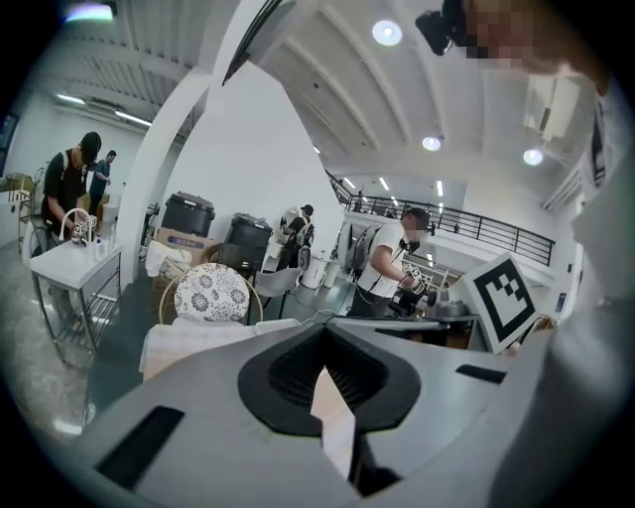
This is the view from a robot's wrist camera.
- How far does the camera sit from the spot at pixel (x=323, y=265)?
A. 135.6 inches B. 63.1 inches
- A
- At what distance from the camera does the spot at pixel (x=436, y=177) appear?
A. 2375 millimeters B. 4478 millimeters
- B
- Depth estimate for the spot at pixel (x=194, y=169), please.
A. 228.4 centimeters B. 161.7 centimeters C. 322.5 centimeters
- B
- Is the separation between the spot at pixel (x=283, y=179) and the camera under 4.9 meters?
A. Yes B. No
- A
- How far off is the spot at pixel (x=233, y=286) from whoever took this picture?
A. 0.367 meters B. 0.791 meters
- B
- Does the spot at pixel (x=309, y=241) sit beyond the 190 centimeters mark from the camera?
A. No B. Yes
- B
